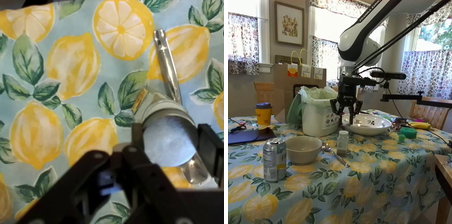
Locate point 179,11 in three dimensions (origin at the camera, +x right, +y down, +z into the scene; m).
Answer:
(0.085, -0.125, 0.279)

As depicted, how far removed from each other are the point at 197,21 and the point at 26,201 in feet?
1.077

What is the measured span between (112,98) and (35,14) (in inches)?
5.45

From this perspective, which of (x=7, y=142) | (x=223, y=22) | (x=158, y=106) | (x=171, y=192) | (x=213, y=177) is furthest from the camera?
(x=7, y=142)

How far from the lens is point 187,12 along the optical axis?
279 mm

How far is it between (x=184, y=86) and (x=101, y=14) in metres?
0.139

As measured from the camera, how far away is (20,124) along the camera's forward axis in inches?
12.16

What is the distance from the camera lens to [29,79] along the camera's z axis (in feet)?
0.979

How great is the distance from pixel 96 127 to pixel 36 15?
0.511 ft

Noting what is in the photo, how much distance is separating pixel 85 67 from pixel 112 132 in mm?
90

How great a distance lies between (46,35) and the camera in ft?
0.949

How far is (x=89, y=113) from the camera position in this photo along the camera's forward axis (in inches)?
11.95

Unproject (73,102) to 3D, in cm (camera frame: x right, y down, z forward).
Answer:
(-4.9, -1.2, 30.3)

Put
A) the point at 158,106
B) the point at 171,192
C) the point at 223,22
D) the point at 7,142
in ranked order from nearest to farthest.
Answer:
the point at 171,192, the point at 158,106, the point at 223,22, the point at 7,142

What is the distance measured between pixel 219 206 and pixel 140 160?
4.1 centimetres

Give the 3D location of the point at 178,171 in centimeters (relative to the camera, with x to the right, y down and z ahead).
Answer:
(9.3, 8.3, 31.4)

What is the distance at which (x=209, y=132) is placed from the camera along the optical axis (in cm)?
14.4

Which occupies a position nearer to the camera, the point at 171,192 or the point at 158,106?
the point at 171,192

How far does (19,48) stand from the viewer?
0.963 ft

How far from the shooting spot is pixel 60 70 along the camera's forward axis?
296 mm

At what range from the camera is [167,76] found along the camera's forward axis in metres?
0.288

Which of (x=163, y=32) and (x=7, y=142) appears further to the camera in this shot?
(x=7, y=142)

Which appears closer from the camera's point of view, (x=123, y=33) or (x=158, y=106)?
(x=158, y=106)
